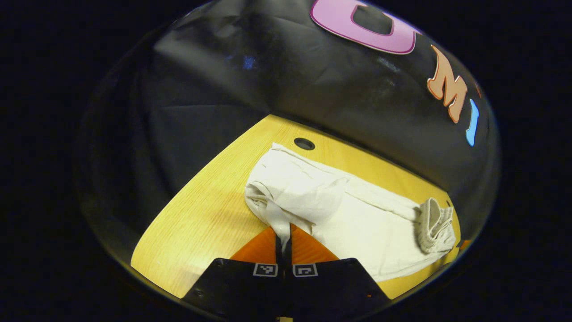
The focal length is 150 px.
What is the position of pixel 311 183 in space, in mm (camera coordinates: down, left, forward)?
(35, -40, 220)

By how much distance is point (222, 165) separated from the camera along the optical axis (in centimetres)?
20.5

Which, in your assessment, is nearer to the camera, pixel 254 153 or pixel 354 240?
pixel 354 240

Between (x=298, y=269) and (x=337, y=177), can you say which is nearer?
(x=298, y=269)

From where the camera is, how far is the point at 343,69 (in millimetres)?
248

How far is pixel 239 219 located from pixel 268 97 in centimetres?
34.7

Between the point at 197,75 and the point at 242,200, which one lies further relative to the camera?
the point at 197,75

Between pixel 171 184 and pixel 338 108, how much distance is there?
0.625 metres

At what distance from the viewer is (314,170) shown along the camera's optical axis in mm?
253

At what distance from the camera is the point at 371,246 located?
0.143 metres

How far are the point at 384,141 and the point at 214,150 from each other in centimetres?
56.9

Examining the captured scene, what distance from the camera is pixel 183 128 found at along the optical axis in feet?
1.171

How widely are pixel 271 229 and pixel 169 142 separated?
0.464 m

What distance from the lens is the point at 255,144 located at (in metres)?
0.277

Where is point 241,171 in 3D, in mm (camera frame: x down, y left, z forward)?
(13, 65, 205)

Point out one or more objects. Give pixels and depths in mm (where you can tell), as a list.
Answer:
- gathered elastic waist (433,223)
- yellow wooden table (200,223): 121 mm

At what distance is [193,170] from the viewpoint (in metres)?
0.433

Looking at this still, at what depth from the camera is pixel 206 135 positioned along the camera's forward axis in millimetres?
397
